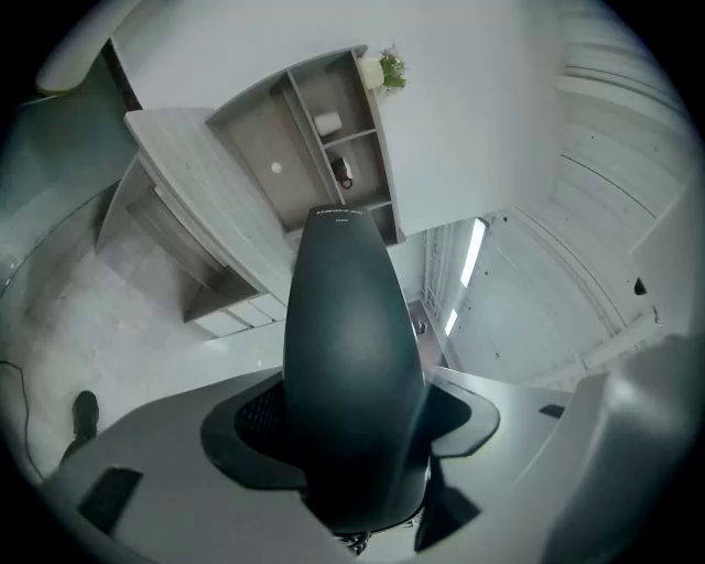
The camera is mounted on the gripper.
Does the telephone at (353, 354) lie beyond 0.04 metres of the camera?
yes
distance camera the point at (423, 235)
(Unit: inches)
approx. 147.5 inches
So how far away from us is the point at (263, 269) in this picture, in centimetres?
approx. 55.7 centimetres
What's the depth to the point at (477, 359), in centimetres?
approx. 319.0 centimetres
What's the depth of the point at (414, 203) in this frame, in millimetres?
approx. 885 millimetres
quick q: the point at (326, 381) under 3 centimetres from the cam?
no
